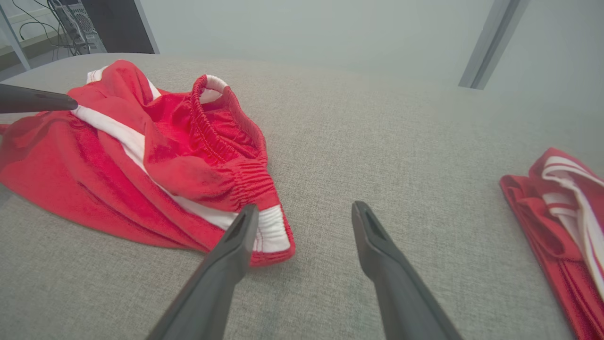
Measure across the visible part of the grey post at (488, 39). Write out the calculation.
Real size ~ 6.6 cm
Endpoints: (479, 35), (505, 48)
Size in pixels = sqrt((505 - 479)**2 + (48 - 35)**2) = 29 px
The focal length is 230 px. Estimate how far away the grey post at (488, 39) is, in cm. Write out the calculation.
Distance from the camera = focal length * real size / size in pixels = 230 * 6.6 / 29 = 52.3 cm
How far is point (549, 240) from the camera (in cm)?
14.2
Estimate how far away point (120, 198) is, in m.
0.167
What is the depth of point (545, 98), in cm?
54.7
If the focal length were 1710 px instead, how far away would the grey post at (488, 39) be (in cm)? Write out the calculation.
Distance from the camera = focal length * real size / size in pixels = 1710 * 6.6 / 29 = 389.2 cm
